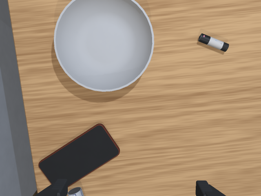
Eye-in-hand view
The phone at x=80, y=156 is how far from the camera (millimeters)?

463mm.

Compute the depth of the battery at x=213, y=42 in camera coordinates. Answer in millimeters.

431mm.

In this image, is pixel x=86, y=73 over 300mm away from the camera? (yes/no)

Yes.

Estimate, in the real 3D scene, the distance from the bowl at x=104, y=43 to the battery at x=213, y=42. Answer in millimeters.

185mm.

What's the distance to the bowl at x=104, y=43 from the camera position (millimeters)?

440mm.

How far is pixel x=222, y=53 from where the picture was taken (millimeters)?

448mm.

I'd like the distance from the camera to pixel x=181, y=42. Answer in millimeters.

445mm.

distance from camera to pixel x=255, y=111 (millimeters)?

462mm.

